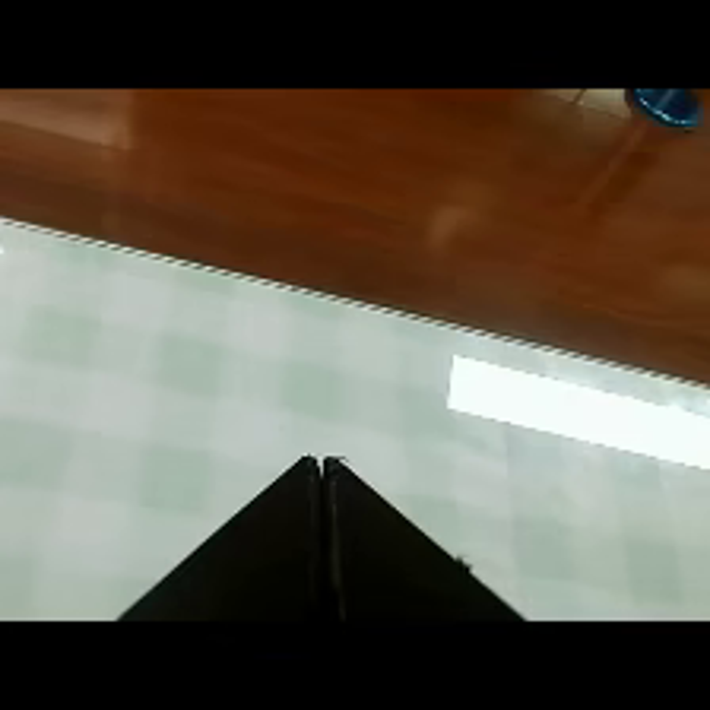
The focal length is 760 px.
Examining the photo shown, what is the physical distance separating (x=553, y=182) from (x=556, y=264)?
0.098 m

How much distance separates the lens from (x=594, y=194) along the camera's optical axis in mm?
675

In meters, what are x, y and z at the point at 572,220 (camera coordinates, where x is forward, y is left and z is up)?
(0.647, -0.205, 0.125)

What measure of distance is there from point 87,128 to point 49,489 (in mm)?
280

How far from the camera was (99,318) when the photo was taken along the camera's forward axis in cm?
46.9

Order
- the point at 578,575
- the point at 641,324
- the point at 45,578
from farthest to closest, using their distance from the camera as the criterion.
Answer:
the point at 641,324, the point at 578,575, the point at 45,578

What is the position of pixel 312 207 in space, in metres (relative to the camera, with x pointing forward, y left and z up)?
(0.570, 0.014, 0.120)

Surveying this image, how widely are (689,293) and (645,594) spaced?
11.14 inches

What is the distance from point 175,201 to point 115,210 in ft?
0.141

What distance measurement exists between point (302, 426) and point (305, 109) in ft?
0.972

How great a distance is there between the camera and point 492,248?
60.1 cm

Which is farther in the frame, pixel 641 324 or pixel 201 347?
pixel 641 324

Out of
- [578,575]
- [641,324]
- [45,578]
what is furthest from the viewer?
[641,324]

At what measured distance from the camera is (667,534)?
1.649ft

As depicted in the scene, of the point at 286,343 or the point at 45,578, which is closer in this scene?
the point at 45,578

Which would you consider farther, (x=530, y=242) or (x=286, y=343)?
(x=530, y=242)

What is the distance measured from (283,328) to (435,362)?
0.108m

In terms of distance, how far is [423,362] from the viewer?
0.521 m

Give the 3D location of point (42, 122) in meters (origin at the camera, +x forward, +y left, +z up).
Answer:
(0.541, 0.205, 0.175)

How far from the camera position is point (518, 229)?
0.622 m

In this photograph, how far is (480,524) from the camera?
0.467 meters

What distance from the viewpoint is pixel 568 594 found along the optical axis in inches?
18.06

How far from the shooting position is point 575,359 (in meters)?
0.562
